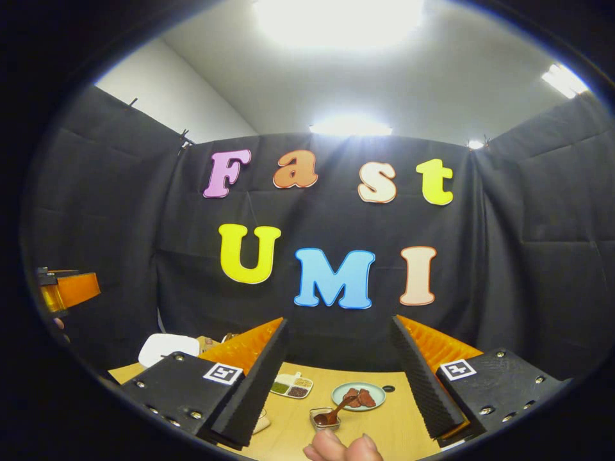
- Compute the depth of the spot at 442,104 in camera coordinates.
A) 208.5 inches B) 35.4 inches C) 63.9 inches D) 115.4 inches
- C) 63.9 inches
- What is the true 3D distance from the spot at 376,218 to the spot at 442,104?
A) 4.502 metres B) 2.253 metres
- B) 2.253 metres
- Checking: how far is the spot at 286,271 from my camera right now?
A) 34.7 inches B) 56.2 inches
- A) 34.7 inches
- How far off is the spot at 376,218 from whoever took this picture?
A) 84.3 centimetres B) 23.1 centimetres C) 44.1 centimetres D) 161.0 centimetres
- A) 84.3 centimetres
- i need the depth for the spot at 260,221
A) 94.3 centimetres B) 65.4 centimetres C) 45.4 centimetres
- A) 94.3 centimetres
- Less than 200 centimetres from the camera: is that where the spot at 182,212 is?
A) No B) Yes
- B) Yes
